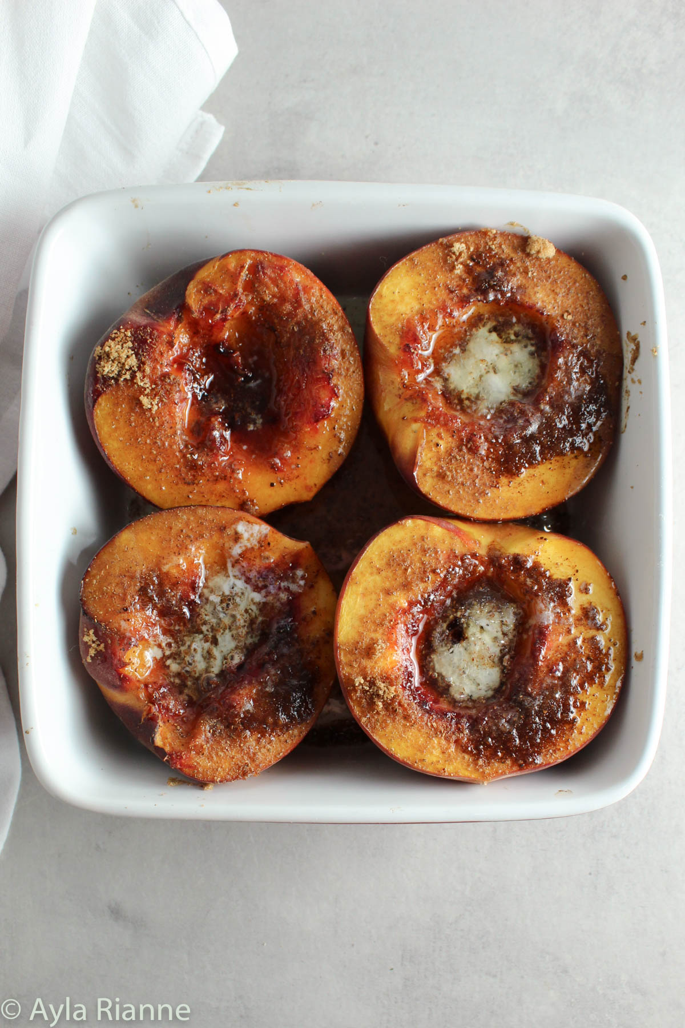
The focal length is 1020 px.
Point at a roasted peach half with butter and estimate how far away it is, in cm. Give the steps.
Location: (480, 647)
Opposite edges: (336, 624), (623, 669)
Size in pixels = sqrt((623 - 336)^2 + (669 - 624)^2) = 291 px
Actual size ≈ 7.6 cm
Distance from the camera = focal length * actual size / size in pixels = 1020 * 7.6 / 291 = 26.6 cm
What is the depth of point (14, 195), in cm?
29.9
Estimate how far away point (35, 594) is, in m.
0.264
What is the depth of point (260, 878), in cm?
31.7
